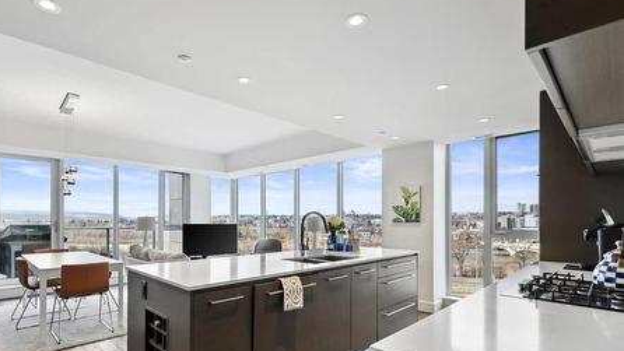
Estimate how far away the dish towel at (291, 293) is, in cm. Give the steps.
Edge pixels: (290, 276), (294, 310)
Actual size ≈ 21.7 cm
Size in pixels = √((294 - 290)² + (310 - 276)²) = 34 px
Focal length ≈ 340 px
Depth = focal length × actual size / size in pixels = 340 × 21.7 / 34 = 217.0 cm
